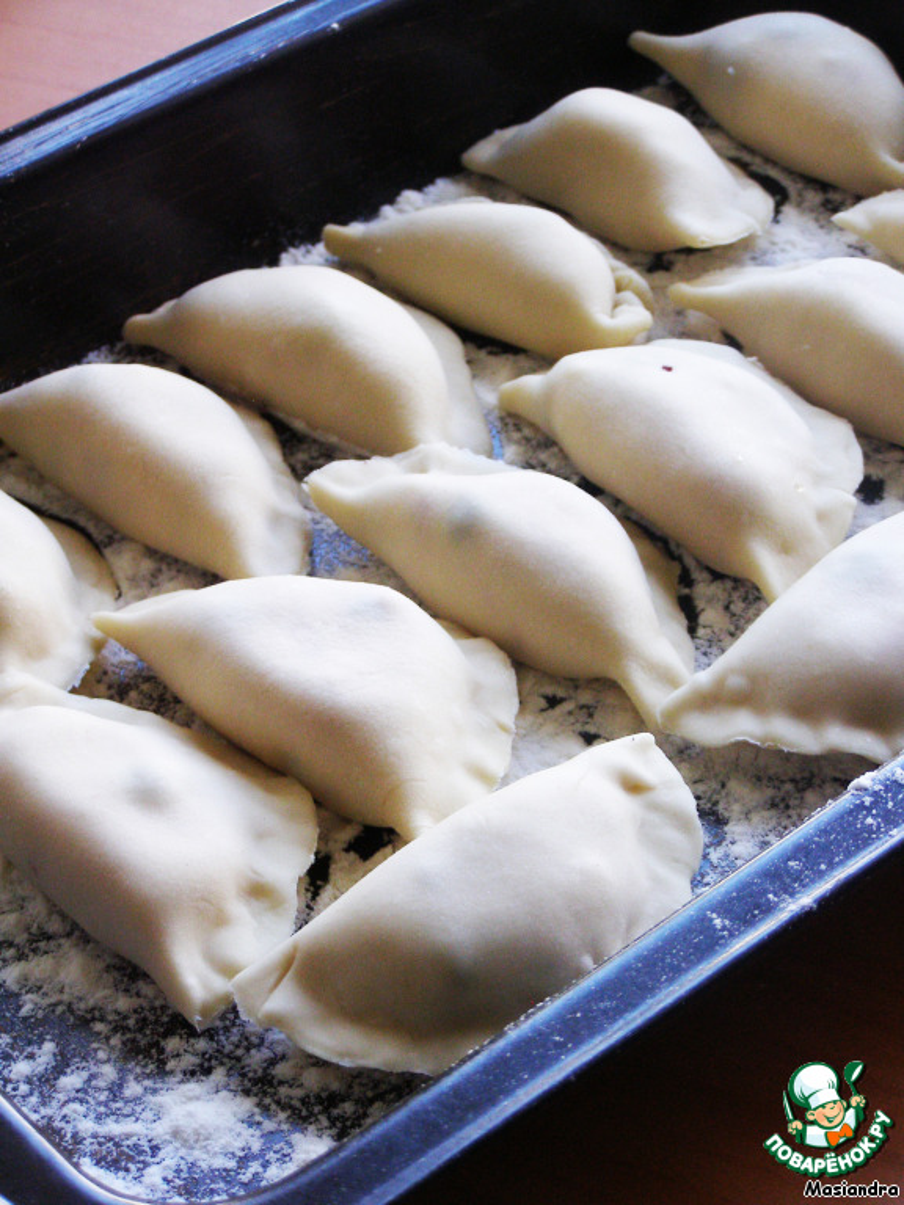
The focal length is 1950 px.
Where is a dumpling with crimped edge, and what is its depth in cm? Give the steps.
Position in the image: (485, 915)
Opposite edges: (284, 1031), (692, 796)
Apparent span = sqrt((692 - 284)^2 + (1031 - 796)^2) = 471 px
Real span ≈ 8.0 cm
Distance from the camera = focal length * real span / apparent span = 1950 * 8.0 / 471 = 33.1 cm
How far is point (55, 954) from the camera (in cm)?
35.3
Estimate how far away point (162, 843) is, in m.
0.347
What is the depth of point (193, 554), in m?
0.408
